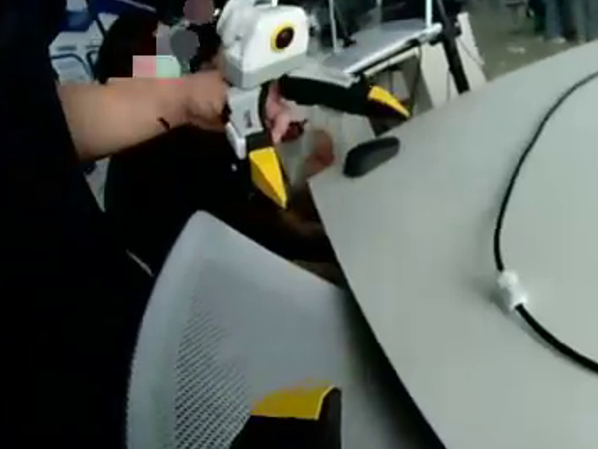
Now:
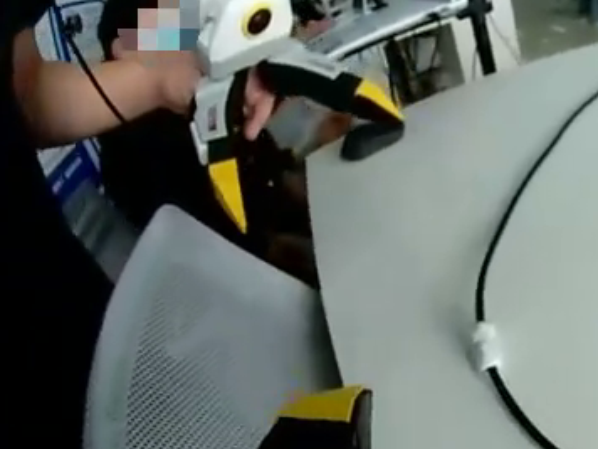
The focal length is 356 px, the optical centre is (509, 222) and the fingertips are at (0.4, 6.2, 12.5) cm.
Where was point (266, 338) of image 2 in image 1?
[303, 328]
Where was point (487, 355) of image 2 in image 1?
[514, 295]
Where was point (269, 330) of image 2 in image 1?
[305, 321]
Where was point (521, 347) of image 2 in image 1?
[542, 296]
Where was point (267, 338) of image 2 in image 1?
[305, 328]
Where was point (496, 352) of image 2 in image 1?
[521, 292]
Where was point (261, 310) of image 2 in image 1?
[294, 304]
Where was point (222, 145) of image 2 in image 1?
[259, 138]
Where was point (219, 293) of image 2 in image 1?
[255, 290]
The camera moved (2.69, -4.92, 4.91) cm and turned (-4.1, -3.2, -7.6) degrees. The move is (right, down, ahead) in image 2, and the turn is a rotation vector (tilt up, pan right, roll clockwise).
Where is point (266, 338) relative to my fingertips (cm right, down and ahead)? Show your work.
Match in image 1: (303, 328)
Lens distortion: too large to triangulate
Depth ≈ 24.3 cm
Right of the camera ≈ -21.0 cm
Down from the camera ≈ 10.0 cm
From the fingertips = (right, down, depth) - fingertips = (-21.0, 10.0, 24.3) - (0.4, 6.2, 12.5) = (-21.4, 3.8, 11.8) cm
Would closing now pinch that exact spot? no
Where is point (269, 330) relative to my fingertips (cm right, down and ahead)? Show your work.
Match in image 1: (305, 321)
Lens distortion: too large to triangulate
Depth ≈ 25.2 cm
Right of the camera ≈ -21.1 cm
Down from the camera ≈ 9.5 cm
From the fingertips = (right, down, depth) - fingertips = (-21.1, 9.5, 25.2) - (0.4, 6.2, 12.5) = (-21.5, 3.3, 12.7) cm
Would closing now pinch that exact spot? no
